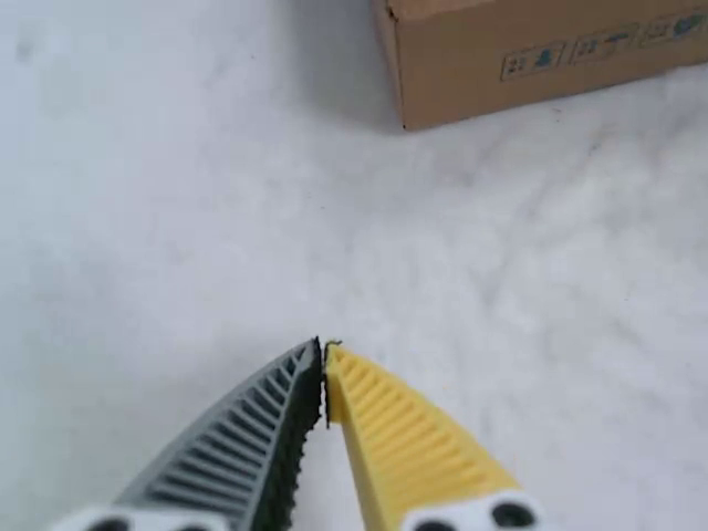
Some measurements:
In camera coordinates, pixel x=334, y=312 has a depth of 17.2 centimeters.
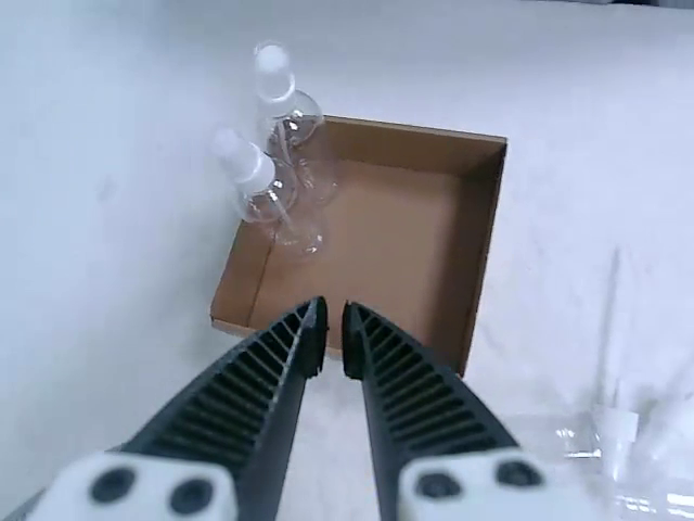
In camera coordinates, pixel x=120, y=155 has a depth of 43.1 centimeters.
